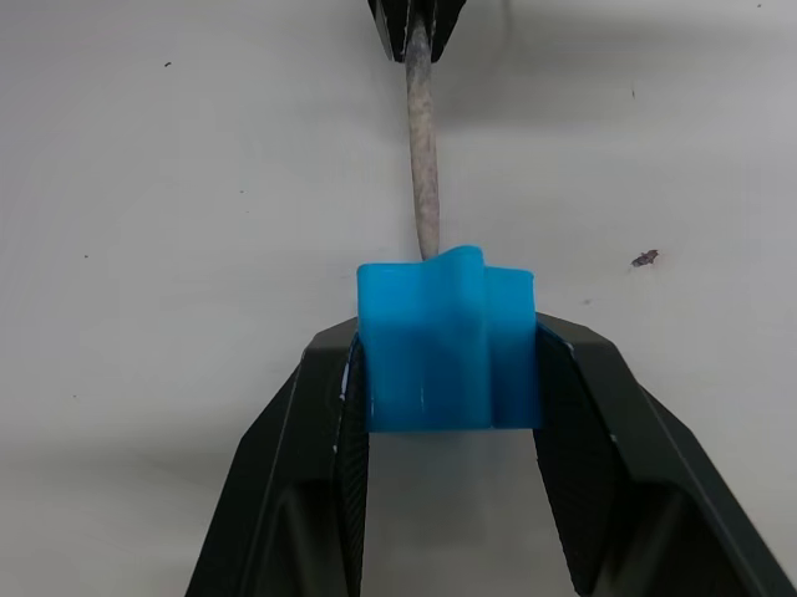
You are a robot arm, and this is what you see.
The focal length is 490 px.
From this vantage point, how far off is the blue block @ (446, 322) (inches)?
3.2
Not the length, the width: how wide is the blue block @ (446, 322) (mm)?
29
